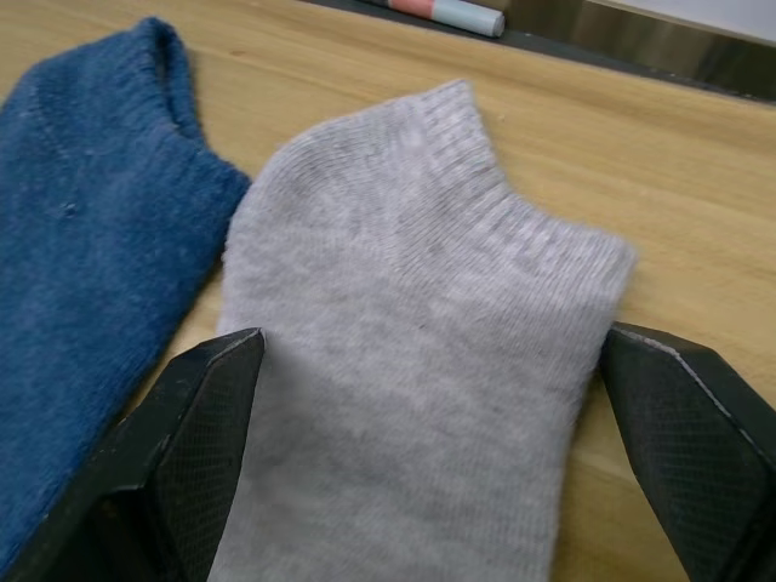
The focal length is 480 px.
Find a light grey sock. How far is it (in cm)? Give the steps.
Position in the image: (434, 314)
Edge pixels: (219, 327), (601, 340)
Size in pixels = √((601 - 219)² + (340 - 327)²) = 382 px
Physical size ≈ 8.0 cm
Distance = focal length × physical size / size in pixels = 480 × 8.0 / 382 = 10.1 cm
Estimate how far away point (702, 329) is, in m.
0.102
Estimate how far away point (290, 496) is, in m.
0.093
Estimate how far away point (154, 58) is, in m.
0.146
